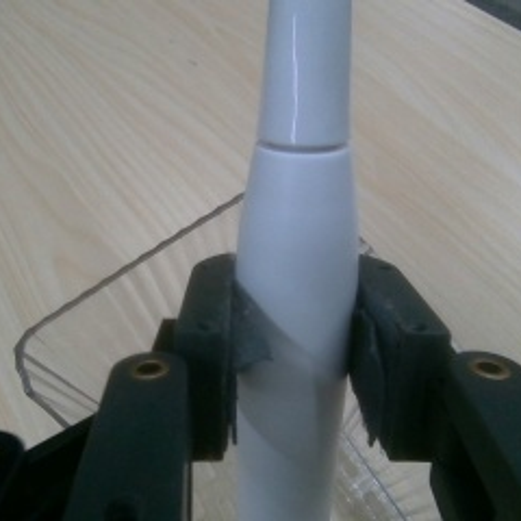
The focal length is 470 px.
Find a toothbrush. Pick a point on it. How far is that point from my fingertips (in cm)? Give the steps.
Where the fingertips would meet: at (283, 287), depth ≈ 11.2 cm
Toothbrush: at (296, 265), depth ≈ 8.3 cm
Ahead = object depth - fingertip depth = 8.3 - 11.2 = -2.9 cm
Right of the fingertips ≈ 0.0 cm
Down from the fingertips ≈ -0.6 cm
Straight-line distance = sqrt(ahead^2 + right^2 + down^2) = sqrt((-2.9)^2 + 0.0^2 + (-0.6)^2) = 3.0 cm
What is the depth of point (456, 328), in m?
0.227
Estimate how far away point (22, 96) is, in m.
0.335
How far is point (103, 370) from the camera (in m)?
0.227
